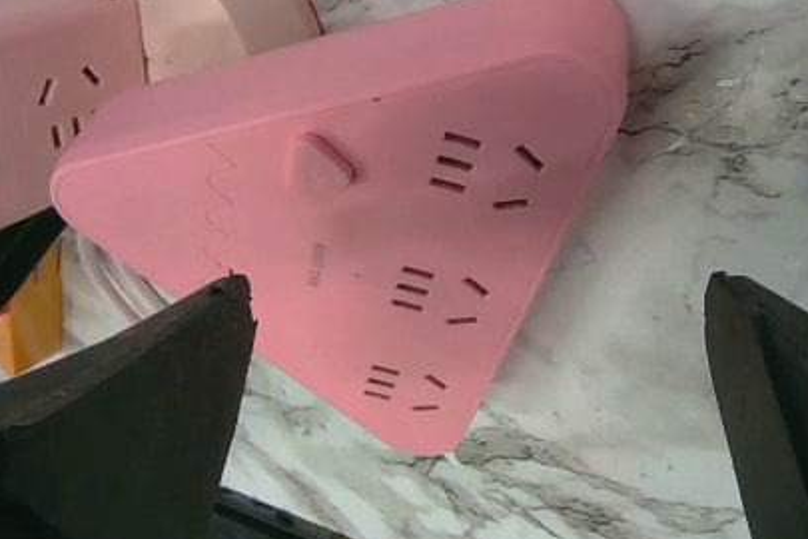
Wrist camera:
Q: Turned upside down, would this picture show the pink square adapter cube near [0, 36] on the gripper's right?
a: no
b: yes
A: b
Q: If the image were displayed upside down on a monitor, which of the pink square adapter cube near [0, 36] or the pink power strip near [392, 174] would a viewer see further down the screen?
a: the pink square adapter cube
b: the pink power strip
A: a
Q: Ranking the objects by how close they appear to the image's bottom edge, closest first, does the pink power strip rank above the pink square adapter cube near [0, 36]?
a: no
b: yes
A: b
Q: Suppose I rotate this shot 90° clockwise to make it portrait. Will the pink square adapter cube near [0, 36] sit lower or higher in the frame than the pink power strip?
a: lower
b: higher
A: b
